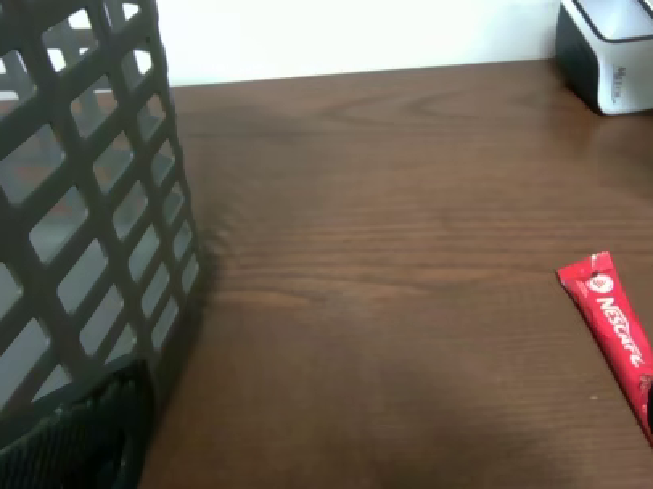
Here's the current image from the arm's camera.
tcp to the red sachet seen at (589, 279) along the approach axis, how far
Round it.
Approx. 19 cm.

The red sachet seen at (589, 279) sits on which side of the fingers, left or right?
Right, that's it.

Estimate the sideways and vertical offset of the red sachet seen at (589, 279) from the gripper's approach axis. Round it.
Move the gripper 12 cm to the right and 11 cm down.

